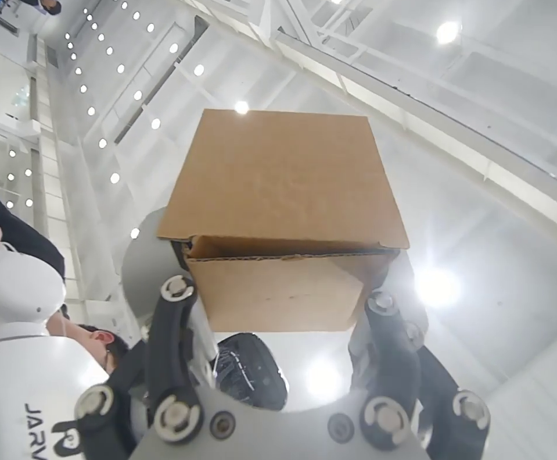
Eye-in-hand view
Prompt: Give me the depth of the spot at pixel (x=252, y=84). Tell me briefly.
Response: I'd estimate 7.57 m.

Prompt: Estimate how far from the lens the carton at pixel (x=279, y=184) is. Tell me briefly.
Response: Approximately 0.10 m.

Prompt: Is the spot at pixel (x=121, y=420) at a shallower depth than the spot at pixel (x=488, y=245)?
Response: yes

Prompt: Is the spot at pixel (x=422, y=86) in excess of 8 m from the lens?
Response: no

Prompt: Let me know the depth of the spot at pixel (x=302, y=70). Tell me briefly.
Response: I'd say 6.77 m.

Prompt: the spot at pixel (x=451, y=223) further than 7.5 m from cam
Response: no

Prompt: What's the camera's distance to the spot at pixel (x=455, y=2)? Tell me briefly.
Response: 5.25 m from the camera.

